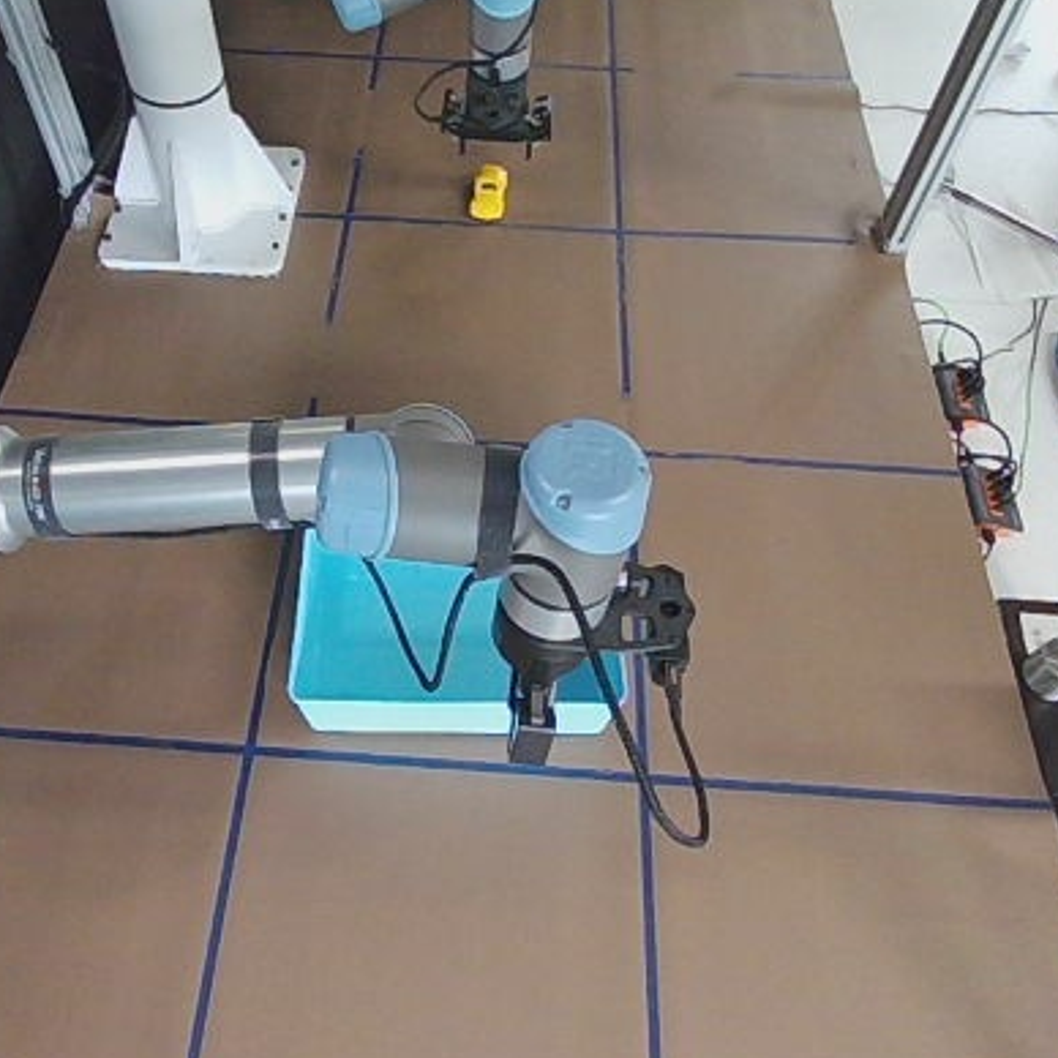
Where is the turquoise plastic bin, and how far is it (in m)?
(380, 647), 1.073 m
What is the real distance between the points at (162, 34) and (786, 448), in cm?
90.5
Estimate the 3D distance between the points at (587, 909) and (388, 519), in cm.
54.5
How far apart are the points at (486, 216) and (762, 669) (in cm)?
75.8
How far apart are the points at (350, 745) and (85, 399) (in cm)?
57.8
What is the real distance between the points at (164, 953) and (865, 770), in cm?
69.8
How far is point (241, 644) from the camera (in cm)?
108.9
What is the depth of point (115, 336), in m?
1.34
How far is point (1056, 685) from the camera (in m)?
1.08
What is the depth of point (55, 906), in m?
0.94
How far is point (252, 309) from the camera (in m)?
1.38
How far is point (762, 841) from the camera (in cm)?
97.2
